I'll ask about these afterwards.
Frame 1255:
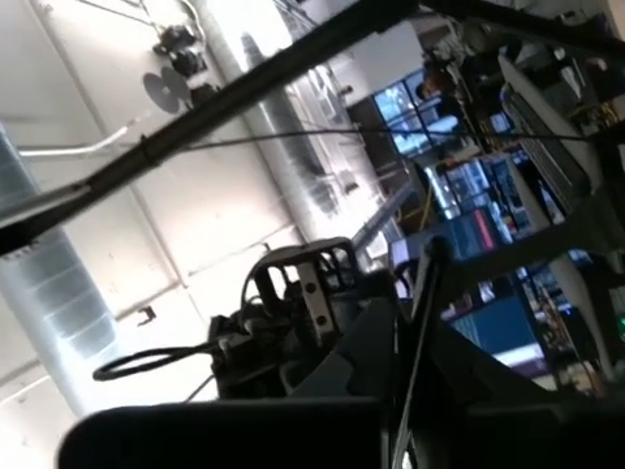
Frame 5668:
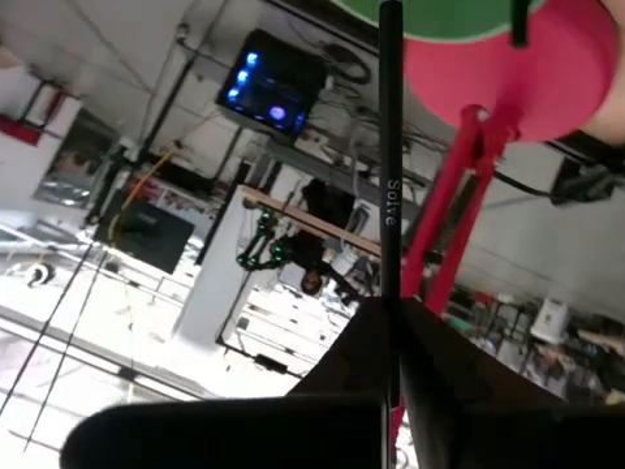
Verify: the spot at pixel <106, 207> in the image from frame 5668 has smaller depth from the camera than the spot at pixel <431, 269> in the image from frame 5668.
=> No.
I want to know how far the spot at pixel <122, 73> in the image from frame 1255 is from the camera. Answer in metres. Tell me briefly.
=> Around 3.23 m.
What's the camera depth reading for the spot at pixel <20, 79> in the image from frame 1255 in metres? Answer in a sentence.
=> The depth is 2.64 m.
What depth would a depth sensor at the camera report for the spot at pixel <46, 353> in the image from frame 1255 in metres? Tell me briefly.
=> Estimated at 1.96 m.
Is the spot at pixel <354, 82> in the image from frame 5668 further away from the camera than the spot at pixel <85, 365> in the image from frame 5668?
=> No.
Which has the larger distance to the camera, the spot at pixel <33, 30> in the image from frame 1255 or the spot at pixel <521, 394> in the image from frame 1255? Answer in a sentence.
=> It's the spot at pixel <33, 30> in the image from frame 1255.
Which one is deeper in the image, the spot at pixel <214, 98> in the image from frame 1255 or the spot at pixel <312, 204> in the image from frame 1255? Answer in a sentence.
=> The farther one is the spot at pixel <312, 204> in the image from frame 1255.
